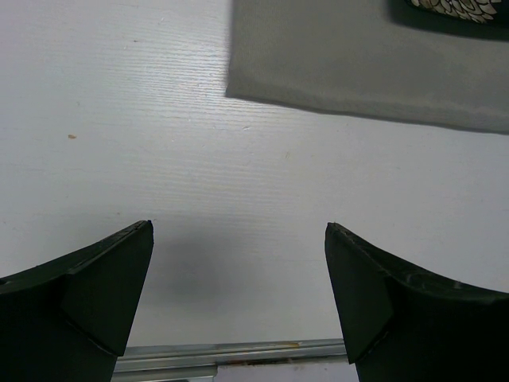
forward gripper travel left to the placemat at [374, 64] - 20.7cm
lateral move to align with the placemat at [374, 64] - right 12.6cm
